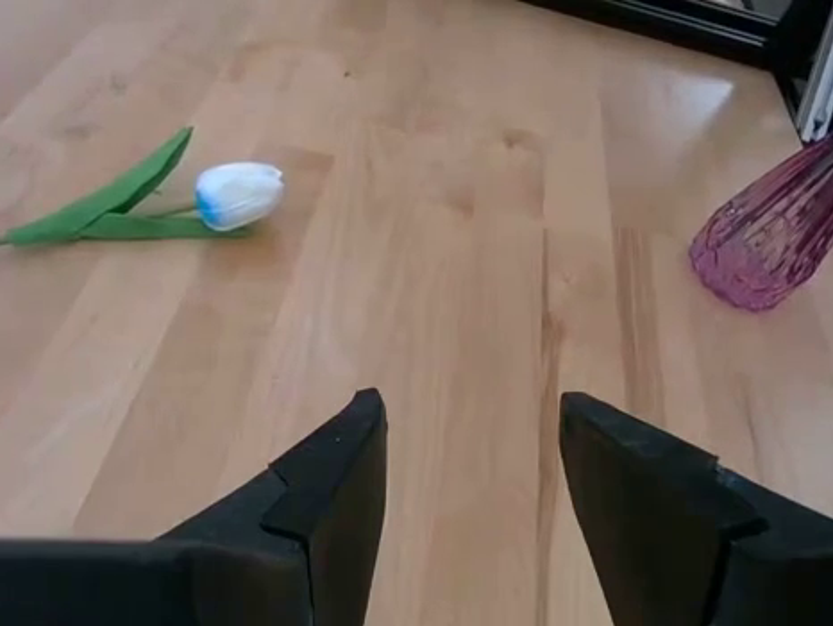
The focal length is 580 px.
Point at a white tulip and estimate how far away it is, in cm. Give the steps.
Pixel: (238, 186)
Edges: (195, 196), (281, 196)
Apparent size = 281 − 195 = 86 px
True size ≈ 4.3 cm
Depth = focal length × true size ÷ apparent size = 580 × 4.3 ÷ 86 = 29.0 cm
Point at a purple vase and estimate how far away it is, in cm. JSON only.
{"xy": [765, 238], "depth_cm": 33.8}
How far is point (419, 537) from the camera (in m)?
0.25
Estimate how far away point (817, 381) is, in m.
0.35
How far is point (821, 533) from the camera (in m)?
0.06
